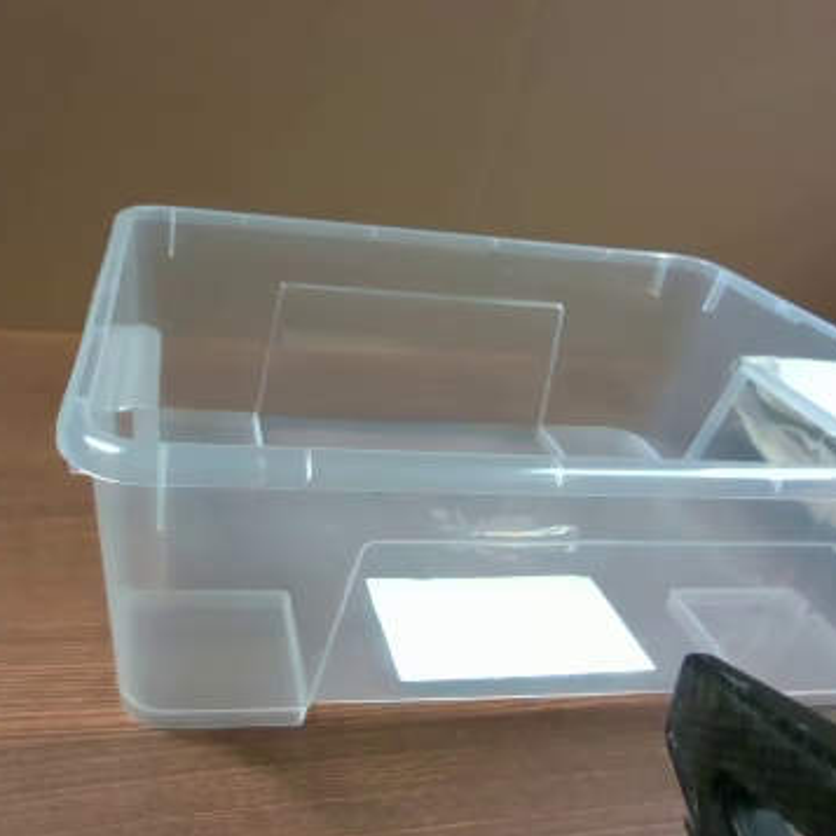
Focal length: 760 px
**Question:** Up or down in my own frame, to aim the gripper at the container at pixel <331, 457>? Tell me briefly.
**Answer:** Move down.

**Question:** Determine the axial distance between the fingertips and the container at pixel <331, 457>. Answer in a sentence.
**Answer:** Only counting the approach direction, the container at pixel <331, 457> is forward of the fingertip plane by 13.0 cm.

